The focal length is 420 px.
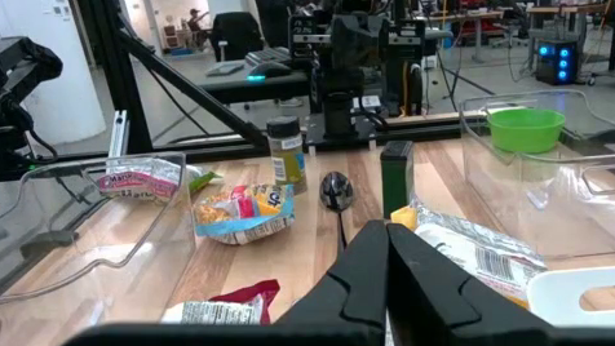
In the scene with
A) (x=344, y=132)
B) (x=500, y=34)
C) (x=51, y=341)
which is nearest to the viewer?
(x=51, y=341)

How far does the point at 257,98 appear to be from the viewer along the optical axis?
1227mm

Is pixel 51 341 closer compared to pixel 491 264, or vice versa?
pixel 491 264

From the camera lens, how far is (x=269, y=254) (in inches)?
18.16

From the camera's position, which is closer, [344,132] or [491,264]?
[491,264]

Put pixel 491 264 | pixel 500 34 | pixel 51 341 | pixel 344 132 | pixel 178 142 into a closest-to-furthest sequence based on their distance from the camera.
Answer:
pixel 491 264, pixel 51 341, pixel 344 132, pixel 178 142, pixel 500 34

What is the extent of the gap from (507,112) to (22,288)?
2.239 ft

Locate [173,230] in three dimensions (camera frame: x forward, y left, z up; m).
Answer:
(0.435, 0.131, -0.057)

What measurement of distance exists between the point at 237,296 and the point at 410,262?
265 millimetres

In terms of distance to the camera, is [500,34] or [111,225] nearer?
[111,225]

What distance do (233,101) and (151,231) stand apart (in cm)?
90.4

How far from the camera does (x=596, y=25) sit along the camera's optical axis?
14.275 ft

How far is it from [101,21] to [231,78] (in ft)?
2.066

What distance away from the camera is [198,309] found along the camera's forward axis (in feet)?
0.954

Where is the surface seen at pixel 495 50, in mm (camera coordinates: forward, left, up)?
(4647, -2160, 1403)

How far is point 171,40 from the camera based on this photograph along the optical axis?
178.71 inches

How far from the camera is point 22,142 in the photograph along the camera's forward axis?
0.822 metres

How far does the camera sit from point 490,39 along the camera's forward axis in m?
4.613

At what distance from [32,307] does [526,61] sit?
5151 millimetres

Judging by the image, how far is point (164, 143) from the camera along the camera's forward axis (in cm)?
89.6

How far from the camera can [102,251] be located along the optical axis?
518 millimetres

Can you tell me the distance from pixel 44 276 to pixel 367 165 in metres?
0.438

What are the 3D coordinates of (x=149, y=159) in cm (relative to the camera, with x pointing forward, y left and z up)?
(62.7, 22.3, 2.0)
